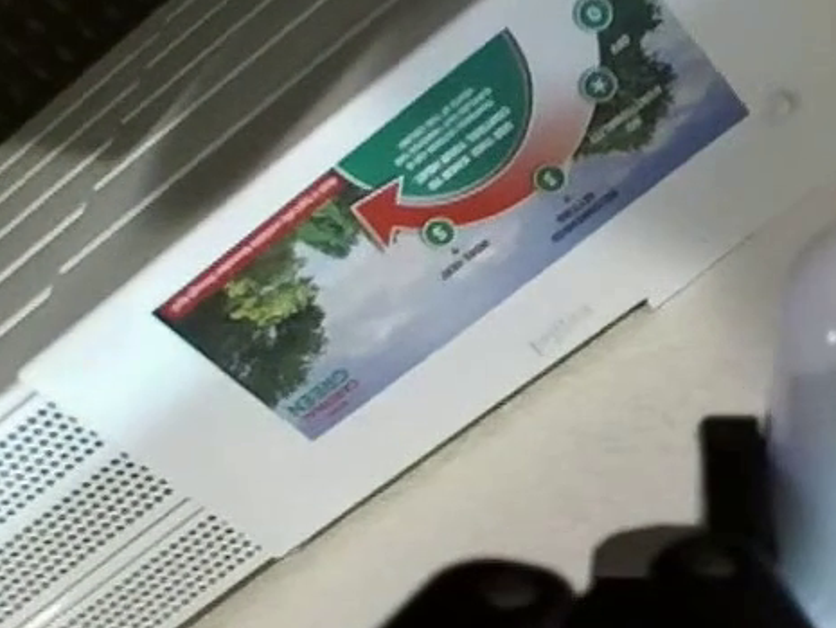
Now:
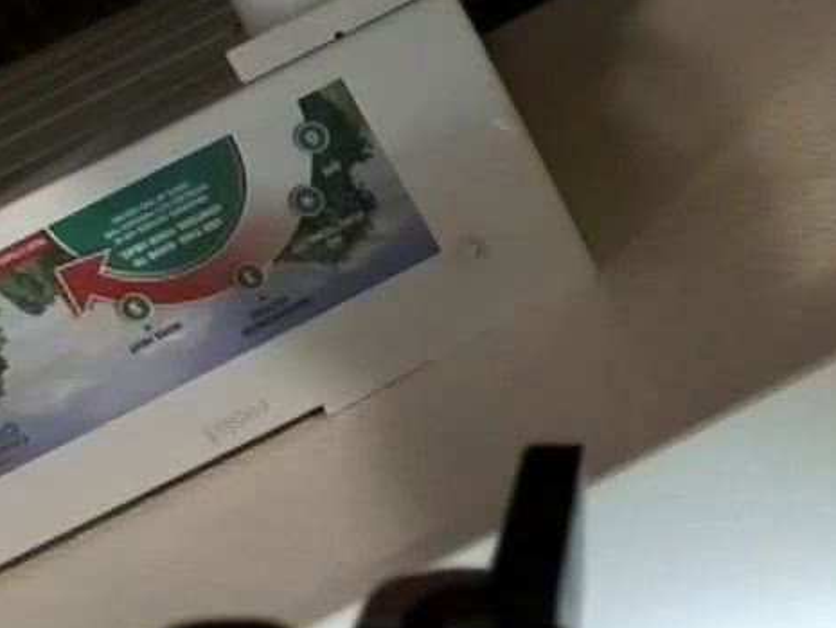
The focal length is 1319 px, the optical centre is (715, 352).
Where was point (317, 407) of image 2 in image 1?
[640, 302]
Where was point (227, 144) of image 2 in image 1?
[504, 40]
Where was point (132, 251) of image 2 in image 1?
[425, 173]
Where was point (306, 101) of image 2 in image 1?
out of view
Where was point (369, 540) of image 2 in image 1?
hidden
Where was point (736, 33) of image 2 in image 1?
out of view
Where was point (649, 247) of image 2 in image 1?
out of view
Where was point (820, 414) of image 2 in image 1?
out of view
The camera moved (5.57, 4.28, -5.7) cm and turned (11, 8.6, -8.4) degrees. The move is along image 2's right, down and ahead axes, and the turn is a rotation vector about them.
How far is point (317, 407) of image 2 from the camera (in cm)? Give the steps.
Match in image 1: (640, 302)
Lens distortion: small
With the camera's turn undone = (640, 302) rotated by (-11, -8.6, 8.4) degrees = (426, 532)
Parallax in y = 532 - 407 = 125 px
Pixels from centre = 532 - 352 = 180 px
Depth = (focal length * move down - pixels from centre * move ahead) / parallax = (1319 * 4.28 - 180 * (-5.7)) / 125 = (5645.32 - (-1026)) / 125 = 6671.32 / 125 = 53.4 cm
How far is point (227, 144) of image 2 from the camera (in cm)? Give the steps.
Match in image 1: (504, 40)
Lens distortion: small
With the camera's turn undone = (504, 40) rotated by (-11, -8.6, 8.4) degrees = (334, 251)
Parallax in x = 334 - 227 = 107 px
Pixels from centre = 334 - 715 = -381 px
Depth = (focal length * move right - pixels from centre * move ahead) / parallax = (1319 * 5.57 - (-381) * (-5.7)) / 107 = (7346.83 - 2171.7) / 107 = 5175.13 / 107 = 48.4 cm
